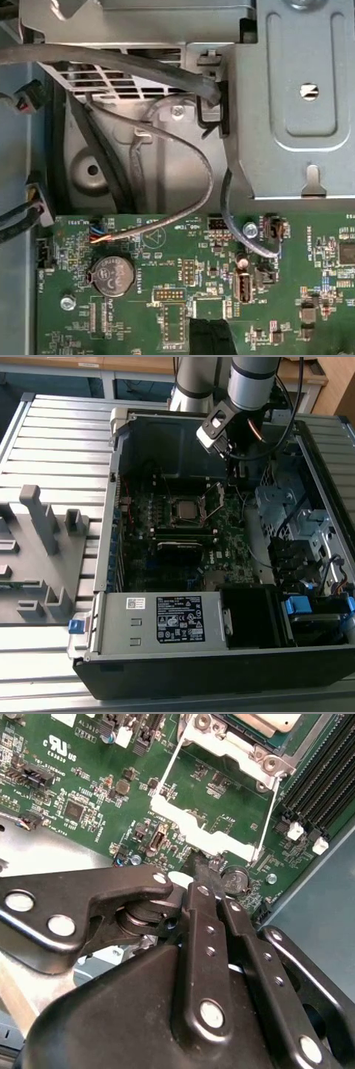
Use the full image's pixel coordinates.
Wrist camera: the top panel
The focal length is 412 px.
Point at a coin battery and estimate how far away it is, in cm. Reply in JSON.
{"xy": [110, 275], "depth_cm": 20.5}
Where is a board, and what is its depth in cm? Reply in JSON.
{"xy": [150, 333], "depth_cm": 21.0}
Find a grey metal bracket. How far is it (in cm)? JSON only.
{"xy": [305, 86], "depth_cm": 13.6}
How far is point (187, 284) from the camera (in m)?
0.212
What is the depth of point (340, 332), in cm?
21.1
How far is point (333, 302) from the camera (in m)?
0.213
